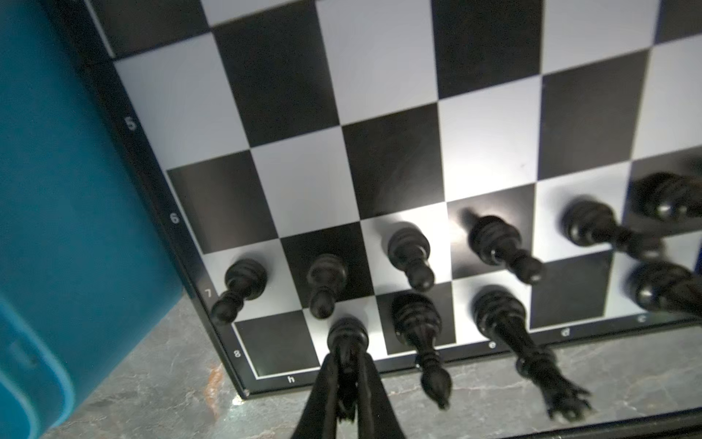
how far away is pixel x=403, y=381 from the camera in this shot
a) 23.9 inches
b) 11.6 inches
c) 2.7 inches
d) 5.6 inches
d
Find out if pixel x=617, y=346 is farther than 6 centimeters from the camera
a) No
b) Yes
b
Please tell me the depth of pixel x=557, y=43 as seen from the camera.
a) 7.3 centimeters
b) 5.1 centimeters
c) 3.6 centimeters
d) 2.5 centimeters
a
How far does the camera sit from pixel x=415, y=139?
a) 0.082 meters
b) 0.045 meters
a
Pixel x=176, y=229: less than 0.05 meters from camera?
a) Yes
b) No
b
